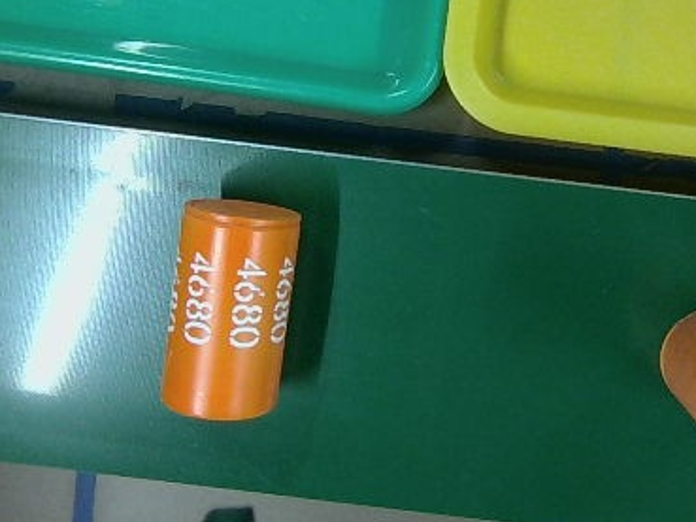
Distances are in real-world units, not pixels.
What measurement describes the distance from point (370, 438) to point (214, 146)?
0.473 feet

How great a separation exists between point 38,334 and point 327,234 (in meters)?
0.134

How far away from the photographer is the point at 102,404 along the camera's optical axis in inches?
15.97

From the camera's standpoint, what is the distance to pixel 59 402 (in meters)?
0.407

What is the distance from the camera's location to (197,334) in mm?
364

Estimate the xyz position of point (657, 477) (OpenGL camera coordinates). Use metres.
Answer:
(0.135, -0.095, -0.376)

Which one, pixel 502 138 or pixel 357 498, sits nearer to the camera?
pixel 357 498

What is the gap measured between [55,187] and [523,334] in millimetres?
211

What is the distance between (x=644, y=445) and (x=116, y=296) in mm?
239

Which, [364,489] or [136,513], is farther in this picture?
[136,513]

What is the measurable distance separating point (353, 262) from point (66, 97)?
0.179 m

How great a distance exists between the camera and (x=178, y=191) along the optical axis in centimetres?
38.6

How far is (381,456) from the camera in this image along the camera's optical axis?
39.2 centimetres

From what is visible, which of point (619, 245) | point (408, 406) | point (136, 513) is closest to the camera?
point (619, 245)

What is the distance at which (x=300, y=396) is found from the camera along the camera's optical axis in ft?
1.292

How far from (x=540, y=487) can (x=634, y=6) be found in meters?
0.232

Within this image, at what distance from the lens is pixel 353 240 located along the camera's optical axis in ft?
1.245

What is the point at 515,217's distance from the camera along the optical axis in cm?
36.7

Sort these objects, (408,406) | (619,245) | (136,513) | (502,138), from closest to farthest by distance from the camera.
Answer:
1. (619,245)
2. (408,406)
3. (502,138)
4. (136,513)

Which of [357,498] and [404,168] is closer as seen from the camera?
[404,168]

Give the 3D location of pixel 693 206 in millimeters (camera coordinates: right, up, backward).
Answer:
(146, 23, -355)

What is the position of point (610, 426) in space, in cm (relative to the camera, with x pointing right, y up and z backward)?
(11.4, -7.3, -37.5)

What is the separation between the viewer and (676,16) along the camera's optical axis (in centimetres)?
40.5
